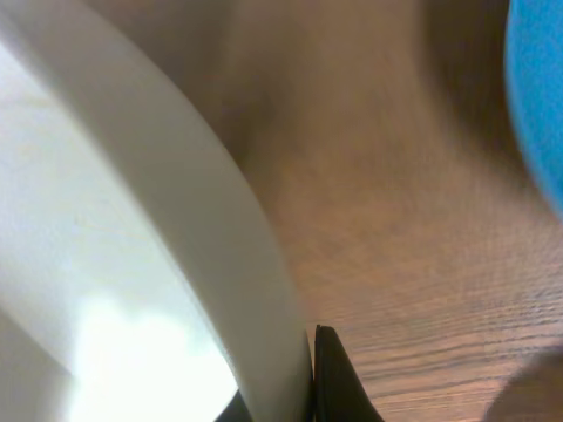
Depth ordering question: the spot at pixel [531, 399] in front of the spot at pixel [375, 369] relative to the camera? Write 1 for yes and 0 for no.

1

What's the z-distance of the spot at pixel [271, 341] from the camera? Round it.

7 cm.

Which of the spot at pixel [340, 96] and the spot at pixel [548, 29] is the camera farther from?

The spot at pixel [340, 96].

